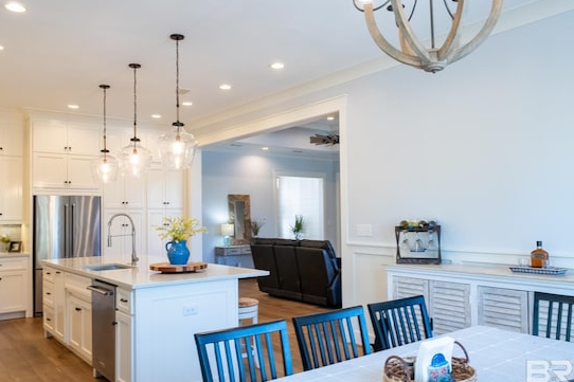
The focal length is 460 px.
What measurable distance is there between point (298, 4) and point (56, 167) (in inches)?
188

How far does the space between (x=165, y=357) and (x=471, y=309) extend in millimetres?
2222

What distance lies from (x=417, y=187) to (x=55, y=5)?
10.6ft

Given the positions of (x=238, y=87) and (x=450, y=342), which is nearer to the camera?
(x=450, y=342)

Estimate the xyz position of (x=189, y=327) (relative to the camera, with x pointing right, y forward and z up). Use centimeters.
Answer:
(-70, 331, -98)

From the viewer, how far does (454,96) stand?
397cm

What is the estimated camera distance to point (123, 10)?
344cm

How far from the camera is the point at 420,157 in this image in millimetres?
4201

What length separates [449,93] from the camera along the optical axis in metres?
4.00

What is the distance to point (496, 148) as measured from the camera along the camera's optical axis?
3.65m

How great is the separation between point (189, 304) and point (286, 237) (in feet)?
24.1

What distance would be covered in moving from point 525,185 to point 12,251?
6.55m

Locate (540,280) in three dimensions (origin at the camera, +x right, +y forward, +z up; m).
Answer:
(1.64, 2.95, -0.58)

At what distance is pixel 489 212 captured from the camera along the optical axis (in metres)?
3.67

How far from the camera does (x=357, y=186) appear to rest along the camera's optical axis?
4767mm

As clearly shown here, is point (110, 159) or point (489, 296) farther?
point (110, 159)

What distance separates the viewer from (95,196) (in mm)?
6911

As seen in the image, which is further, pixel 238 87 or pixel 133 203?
pixel 133 203

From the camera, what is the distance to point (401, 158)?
4.36 m

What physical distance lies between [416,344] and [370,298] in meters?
2.56

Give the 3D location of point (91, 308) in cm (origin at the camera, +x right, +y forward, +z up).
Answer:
(-162, 383, -97)

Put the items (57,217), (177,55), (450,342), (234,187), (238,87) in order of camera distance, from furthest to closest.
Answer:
(234,187), (57,217), (238,87), (177,55), (450,342)

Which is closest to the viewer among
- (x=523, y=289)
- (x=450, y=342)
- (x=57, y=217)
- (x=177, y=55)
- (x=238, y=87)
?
(x=450, y=342)
